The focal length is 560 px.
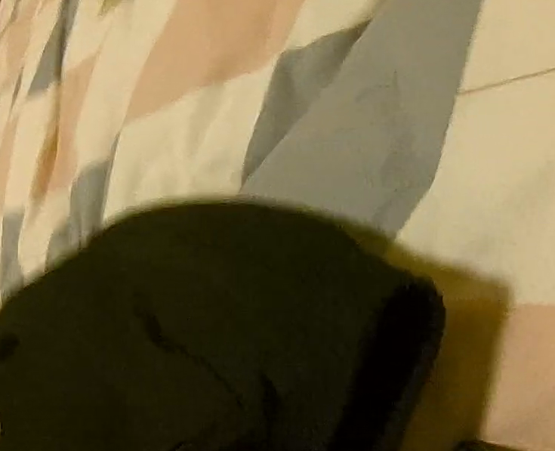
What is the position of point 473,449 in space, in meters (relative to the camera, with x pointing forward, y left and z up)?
(0.119, -0.046, -0.051)

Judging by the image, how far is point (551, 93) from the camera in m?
0.131

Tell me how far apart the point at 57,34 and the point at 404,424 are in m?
0.550

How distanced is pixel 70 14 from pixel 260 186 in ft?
1.344

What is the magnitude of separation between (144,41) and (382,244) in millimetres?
246

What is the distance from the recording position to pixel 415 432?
137 mm

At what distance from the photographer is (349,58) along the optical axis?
0.195 metres

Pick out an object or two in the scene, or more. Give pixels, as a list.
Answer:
- garment (208,357)

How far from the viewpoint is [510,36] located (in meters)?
0.143

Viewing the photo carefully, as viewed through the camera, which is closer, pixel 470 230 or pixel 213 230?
pixel 470 230

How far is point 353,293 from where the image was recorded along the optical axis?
14.5 cm

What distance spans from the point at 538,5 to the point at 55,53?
1.679ft

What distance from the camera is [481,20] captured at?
0.500 ft

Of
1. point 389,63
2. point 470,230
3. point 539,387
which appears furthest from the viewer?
point 389,63

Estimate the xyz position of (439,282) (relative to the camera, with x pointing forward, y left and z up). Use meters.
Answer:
(0.151, -0.045, -0.015)

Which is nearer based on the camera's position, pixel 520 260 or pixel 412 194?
pixel 520 260

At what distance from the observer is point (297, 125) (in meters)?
0.211

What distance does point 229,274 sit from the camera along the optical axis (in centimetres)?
17.6
